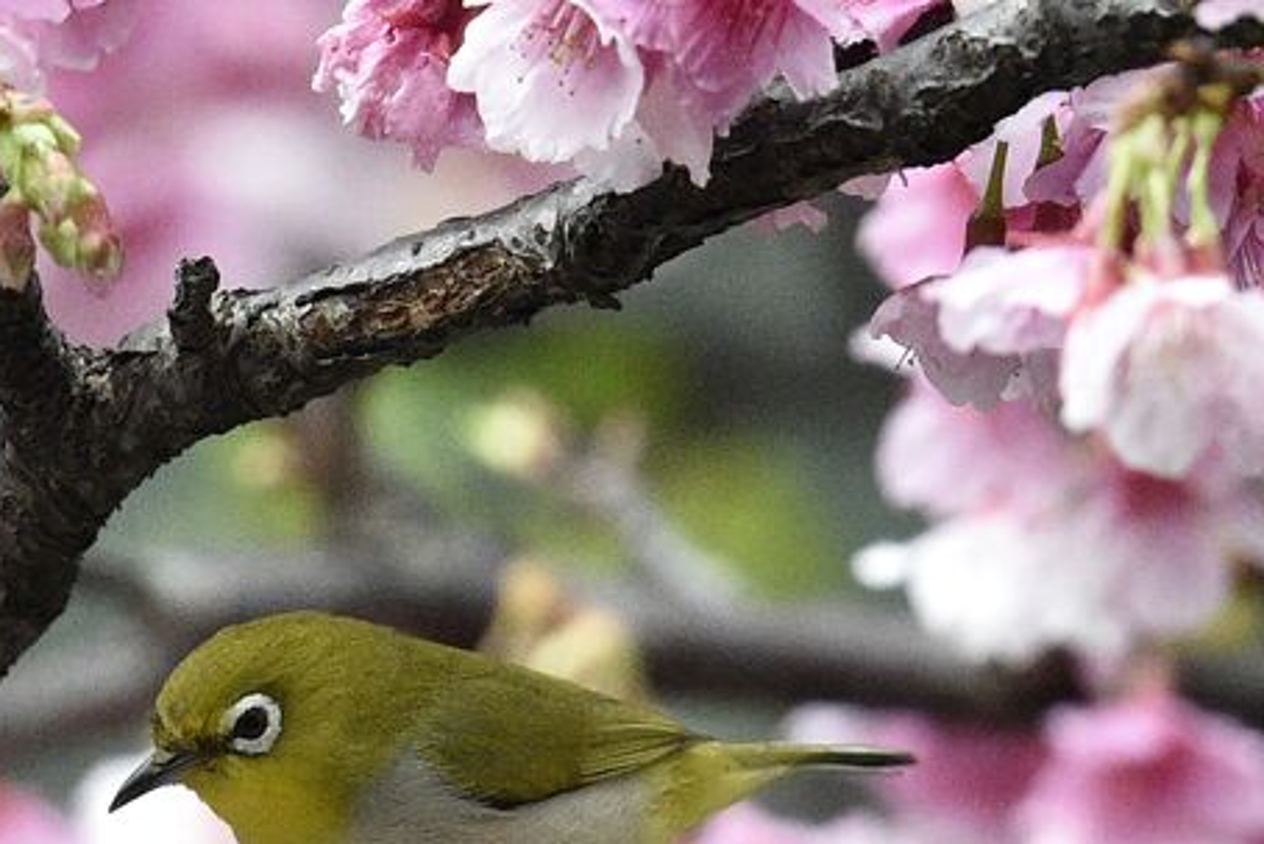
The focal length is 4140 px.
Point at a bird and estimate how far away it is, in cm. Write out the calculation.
Pixel: (441, 795)
Edges: (151, 756), (909, 761)
Size in the image = √((909 - 151)² + (761 - 756)²) = 758 px
Physical size ≈ 10.0 cm
Distance from the camera = focal length · physical size / size in the image = 4140 · 10.0 / 758 = 54.6 cm
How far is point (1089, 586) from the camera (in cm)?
64.5
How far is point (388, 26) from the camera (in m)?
0.415
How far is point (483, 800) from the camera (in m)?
0.542
